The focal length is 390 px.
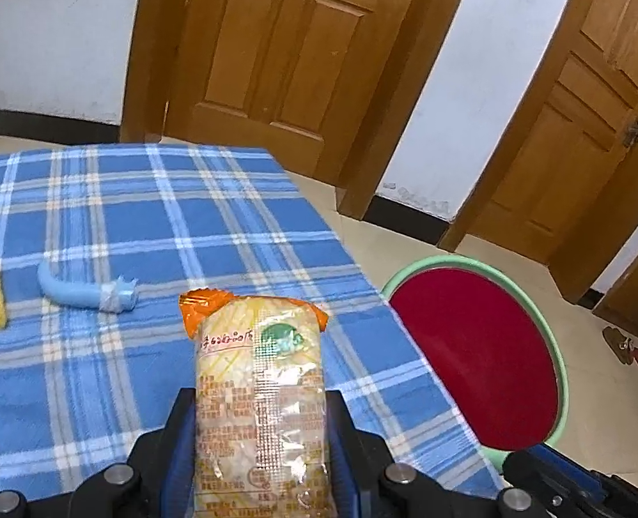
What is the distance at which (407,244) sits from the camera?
1.534 m

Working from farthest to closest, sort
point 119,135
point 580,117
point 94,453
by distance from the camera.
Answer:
point 580,117
point 119,135
point 94,453

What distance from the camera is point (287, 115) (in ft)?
4.894

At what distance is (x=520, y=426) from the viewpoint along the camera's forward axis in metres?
0.382

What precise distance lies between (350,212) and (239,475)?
145.4 cm

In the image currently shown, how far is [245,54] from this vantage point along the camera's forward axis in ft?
4.374

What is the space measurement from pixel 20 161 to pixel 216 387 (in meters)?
0.351

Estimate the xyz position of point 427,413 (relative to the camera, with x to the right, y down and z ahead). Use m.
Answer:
(0.078, 0.104, 0.249)

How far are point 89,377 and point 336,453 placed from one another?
16.0 cm

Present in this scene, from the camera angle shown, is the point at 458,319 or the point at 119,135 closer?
the point at 458,319

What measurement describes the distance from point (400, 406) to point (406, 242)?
4.396 ft

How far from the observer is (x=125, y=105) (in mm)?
1205

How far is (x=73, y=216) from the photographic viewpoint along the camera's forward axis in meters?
0.270

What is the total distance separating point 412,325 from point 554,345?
18.2 centimetres

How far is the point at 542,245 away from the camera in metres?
1.831

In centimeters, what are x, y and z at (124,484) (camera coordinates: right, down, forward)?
(-3.9, 4.6, 6.3)

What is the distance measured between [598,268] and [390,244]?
1167 mm

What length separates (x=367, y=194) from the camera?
146.0 centimetres

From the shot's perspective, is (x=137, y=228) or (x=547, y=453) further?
(x=137, y=228)

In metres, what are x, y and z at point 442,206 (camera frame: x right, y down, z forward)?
(0.488, -0.211, 1.496)

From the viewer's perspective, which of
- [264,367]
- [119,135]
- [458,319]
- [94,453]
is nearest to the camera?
[264,367]

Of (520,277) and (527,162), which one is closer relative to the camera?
(527,162)

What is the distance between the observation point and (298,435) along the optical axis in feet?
0.314
